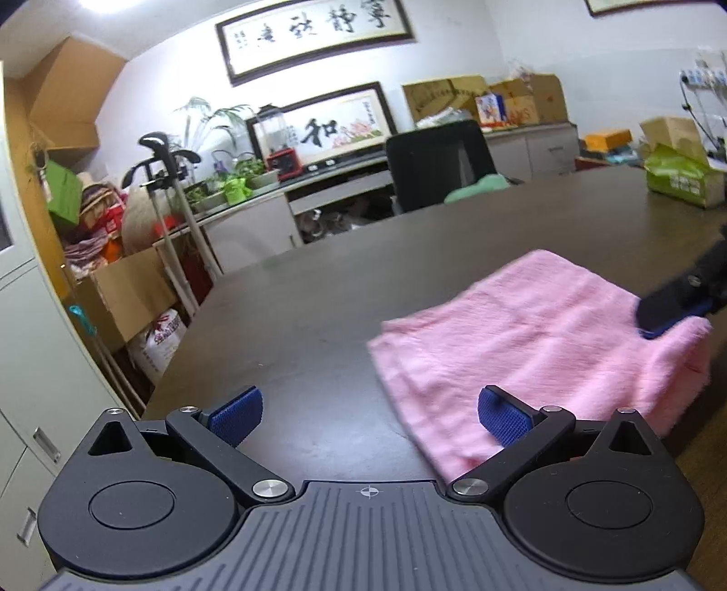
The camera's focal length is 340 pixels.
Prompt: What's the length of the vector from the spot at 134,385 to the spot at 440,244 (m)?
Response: 1.60

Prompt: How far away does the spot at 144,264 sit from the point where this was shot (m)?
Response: 1.39

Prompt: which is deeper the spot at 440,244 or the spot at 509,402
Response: spot at 440,244

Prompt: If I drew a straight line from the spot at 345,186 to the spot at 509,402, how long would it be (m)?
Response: 1.54

